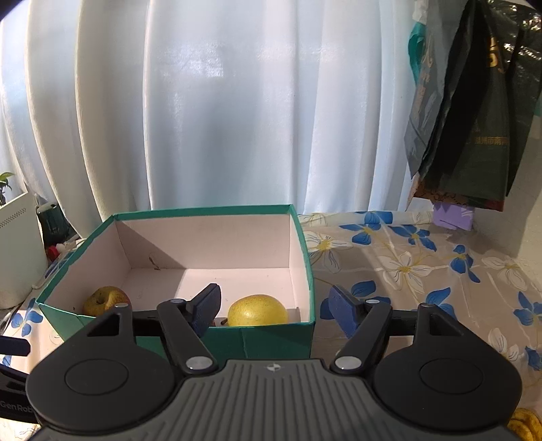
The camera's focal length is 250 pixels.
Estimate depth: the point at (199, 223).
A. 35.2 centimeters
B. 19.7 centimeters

A

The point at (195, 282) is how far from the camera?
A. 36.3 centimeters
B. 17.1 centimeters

A

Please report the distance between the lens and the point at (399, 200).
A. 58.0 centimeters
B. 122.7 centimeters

A

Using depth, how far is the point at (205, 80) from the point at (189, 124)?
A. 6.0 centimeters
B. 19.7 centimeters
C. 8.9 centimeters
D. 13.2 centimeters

C

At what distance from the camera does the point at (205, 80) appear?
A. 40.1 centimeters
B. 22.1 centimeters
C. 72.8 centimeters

A

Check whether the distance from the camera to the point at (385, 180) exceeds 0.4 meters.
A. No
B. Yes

B

